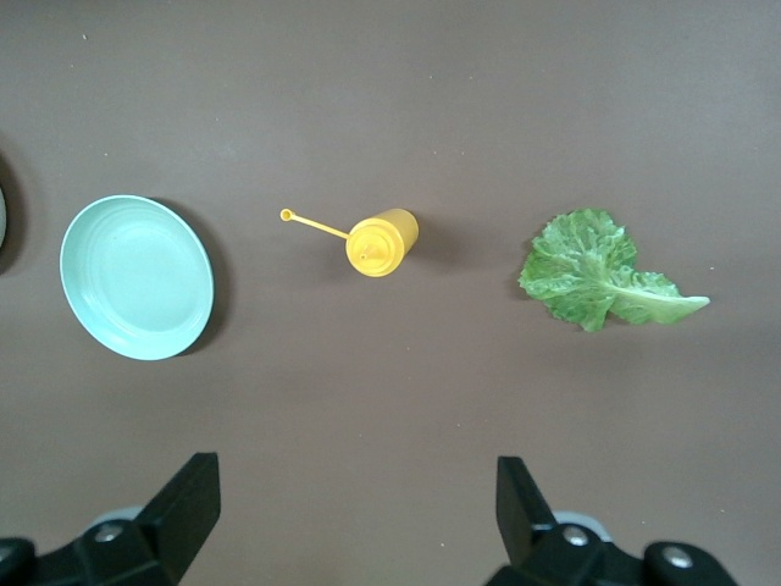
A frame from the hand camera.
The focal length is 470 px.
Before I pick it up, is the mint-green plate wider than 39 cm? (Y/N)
N.
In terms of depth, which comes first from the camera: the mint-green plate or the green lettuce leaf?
green lettuce leaf
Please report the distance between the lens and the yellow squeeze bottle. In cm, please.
36.9
